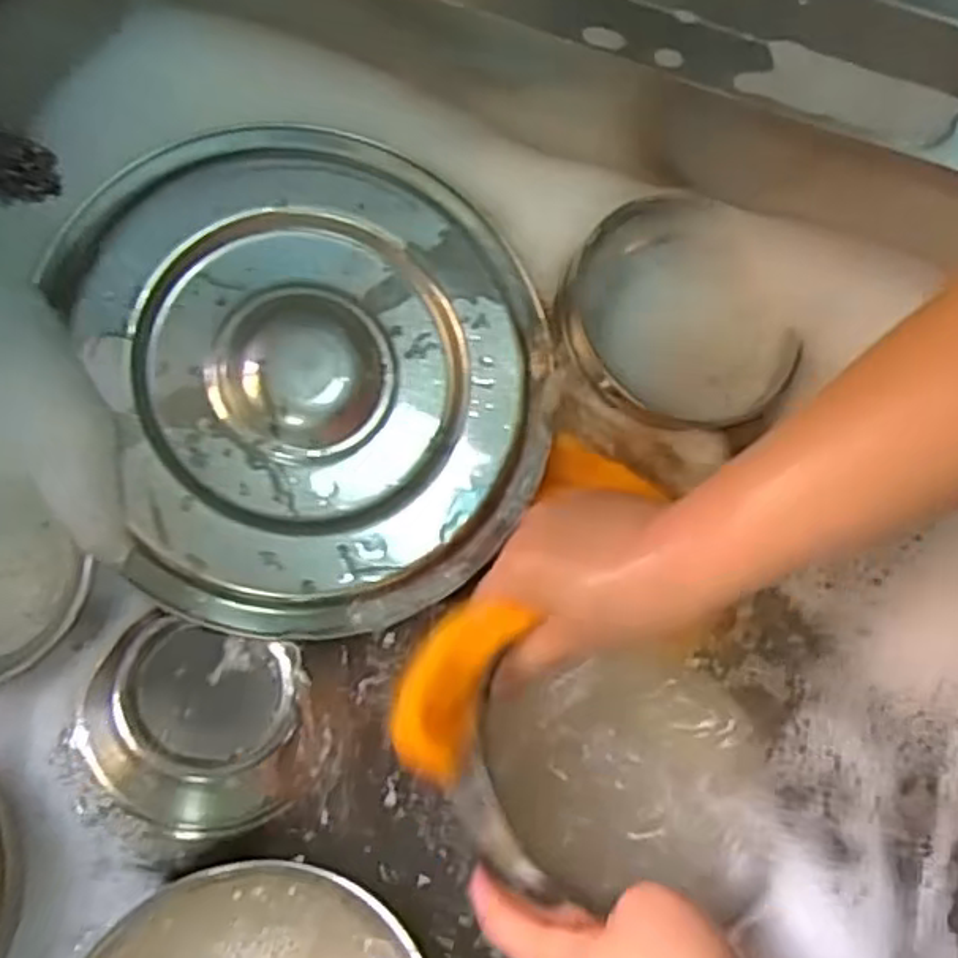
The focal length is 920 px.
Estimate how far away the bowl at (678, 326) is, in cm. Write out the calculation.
Endpoints: (604, 218), (745, 423)
Real size ≈ 12.5 cm
Size in pixels = sqrt((745 - 604)^2 + (423 - 218)^2) = 249 px
Distance from the camera = focal length * real size / size in pixels = 920 * 12.5 / 249 = 46.2 cm
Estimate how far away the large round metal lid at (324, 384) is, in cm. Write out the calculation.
Endpoints: (45, 297), (539, 297)
Real size ≈ 23.8 cm
Size in pixels = 539 - 45 = 494 px
Distance from the camera = focal length * real size / size in pixels = 920 * 23.8 / 494 = 44.3 cm
